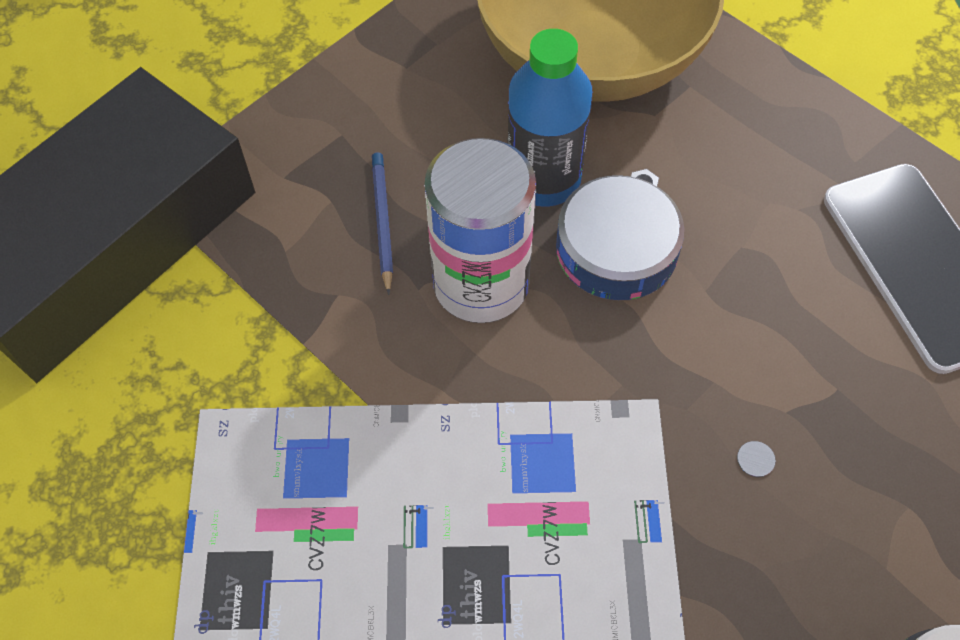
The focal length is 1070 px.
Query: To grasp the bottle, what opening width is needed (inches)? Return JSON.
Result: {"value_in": 2.1}
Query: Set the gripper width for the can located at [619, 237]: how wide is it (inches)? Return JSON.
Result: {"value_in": 3.3}
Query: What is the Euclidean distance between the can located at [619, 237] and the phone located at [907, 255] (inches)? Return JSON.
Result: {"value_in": 8.0}
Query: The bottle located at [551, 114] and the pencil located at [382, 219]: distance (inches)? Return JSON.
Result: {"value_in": 5.8}
